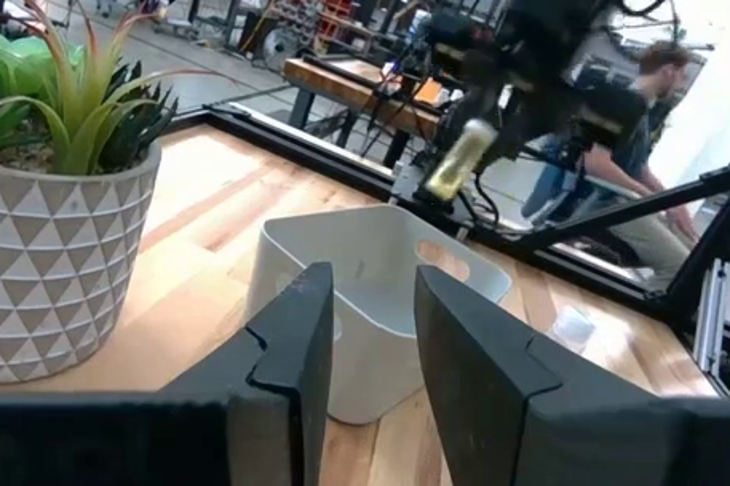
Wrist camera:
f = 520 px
jaw tip to the yellowish bottle distance = 32cm
